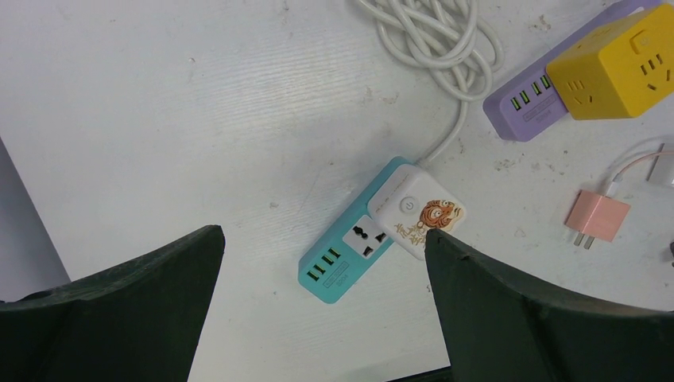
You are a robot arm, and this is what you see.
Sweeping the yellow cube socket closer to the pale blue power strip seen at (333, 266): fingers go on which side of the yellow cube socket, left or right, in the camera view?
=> Right.
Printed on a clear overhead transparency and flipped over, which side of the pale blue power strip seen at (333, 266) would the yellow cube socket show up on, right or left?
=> Left.
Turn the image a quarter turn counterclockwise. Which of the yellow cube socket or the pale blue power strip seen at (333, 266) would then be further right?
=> The pale blue power strip.
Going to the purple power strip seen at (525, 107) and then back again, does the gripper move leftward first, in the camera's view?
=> No.
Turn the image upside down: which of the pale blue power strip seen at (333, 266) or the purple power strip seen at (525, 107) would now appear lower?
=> The purple power strip.
